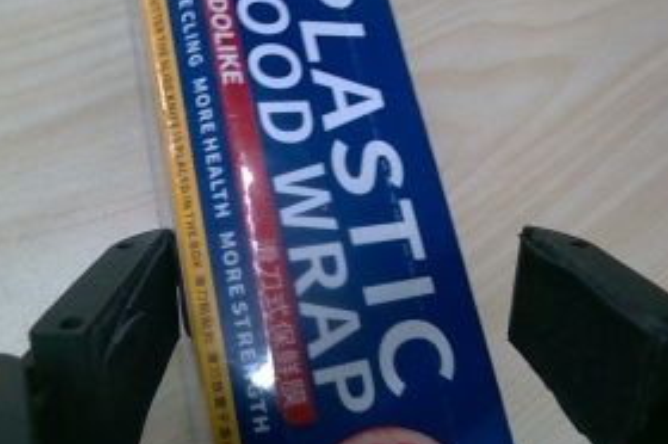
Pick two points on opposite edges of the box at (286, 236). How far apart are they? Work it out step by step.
True size ≈ 4.7 cm
Opposite edges: (183, 258), (445, 205)
Apparent size = sqrt((445 - 183)^2 + (258 - 205)^2) = 267 px
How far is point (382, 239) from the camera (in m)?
0.089
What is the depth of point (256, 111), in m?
0.089
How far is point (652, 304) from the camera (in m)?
0.070
